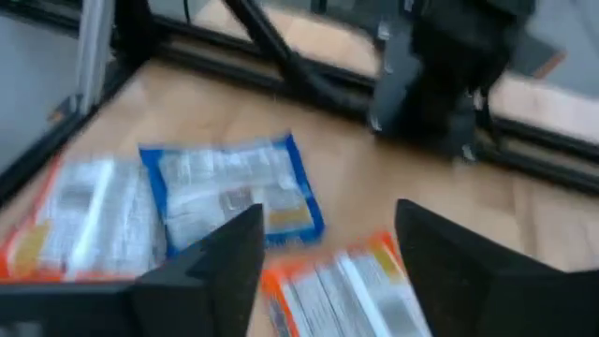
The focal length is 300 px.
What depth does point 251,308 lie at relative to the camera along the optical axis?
8.9 centimetres

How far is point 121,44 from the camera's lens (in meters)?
0.371

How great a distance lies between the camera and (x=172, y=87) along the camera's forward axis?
359 millimetres

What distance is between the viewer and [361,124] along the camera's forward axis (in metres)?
0.359

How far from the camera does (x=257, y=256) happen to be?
3.72 inches

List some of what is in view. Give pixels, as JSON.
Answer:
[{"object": "blue packet", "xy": [229, 196]}]

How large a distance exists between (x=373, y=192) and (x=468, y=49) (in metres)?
0.151

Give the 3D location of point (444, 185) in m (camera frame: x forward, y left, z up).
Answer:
(0.325, -0.155, -0.018)

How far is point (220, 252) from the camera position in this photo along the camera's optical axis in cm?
7.0

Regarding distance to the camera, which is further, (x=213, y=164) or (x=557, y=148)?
(x=557, y=148)

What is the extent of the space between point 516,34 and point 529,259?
0.255 meters

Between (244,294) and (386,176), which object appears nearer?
(244,294)

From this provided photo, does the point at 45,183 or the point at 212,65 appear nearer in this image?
the point at 45,183

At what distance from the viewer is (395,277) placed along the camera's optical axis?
0.234 m

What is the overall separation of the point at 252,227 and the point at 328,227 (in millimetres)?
205

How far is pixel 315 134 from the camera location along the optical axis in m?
0.343

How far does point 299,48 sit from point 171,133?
21.2 cm

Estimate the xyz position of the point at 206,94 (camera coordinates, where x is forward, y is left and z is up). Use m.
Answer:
(0.358, 0.111, 0.089)
